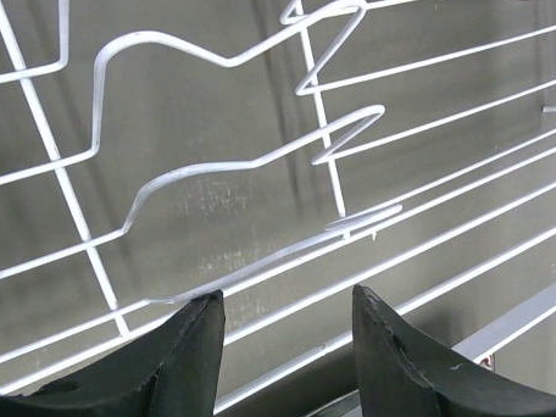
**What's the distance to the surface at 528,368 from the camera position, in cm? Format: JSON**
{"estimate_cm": 36.2}

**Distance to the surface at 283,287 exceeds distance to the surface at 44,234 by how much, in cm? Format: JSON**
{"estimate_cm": 5.6}

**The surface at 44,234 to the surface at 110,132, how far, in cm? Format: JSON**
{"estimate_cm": 4.8}

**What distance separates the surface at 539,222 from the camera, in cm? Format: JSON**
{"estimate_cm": 33.7}

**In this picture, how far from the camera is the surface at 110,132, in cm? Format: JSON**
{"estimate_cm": 19.3}

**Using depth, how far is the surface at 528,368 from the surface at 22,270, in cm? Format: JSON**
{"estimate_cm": 36.0}

